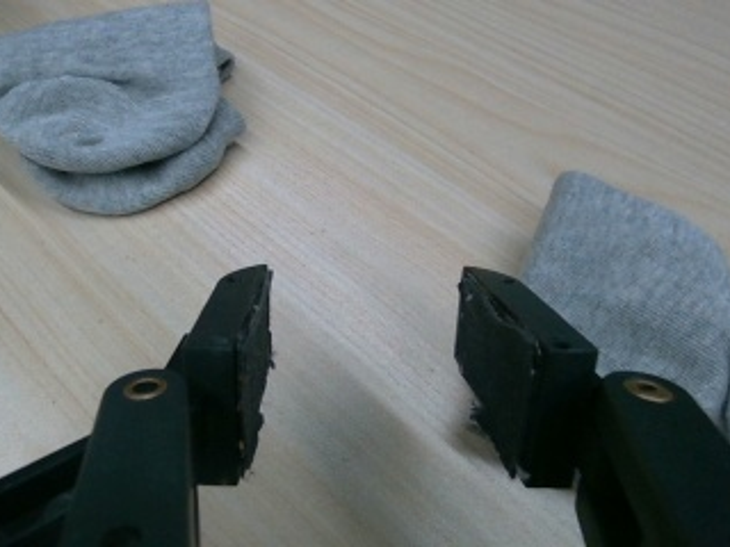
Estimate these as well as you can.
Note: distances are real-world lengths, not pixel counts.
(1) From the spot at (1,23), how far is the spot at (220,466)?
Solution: I'd say 226 mm.
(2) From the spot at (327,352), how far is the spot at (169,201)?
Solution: I'd say 73 mm.
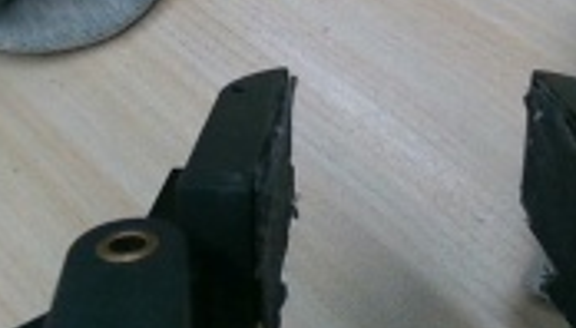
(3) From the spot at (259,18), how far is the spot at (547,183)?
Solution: I'd say 91 mm.
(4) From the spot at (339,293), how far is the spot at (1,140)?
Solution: I'd say 77 mm.
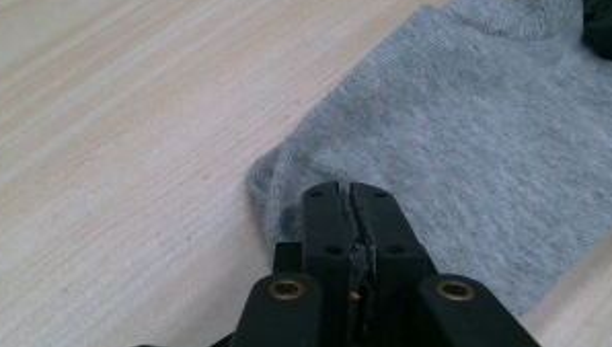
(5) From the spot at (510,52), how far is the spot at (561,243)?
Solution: I'd say 71 mm.
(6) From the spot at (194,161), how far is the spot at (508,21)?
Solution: I'd say 115 mm.
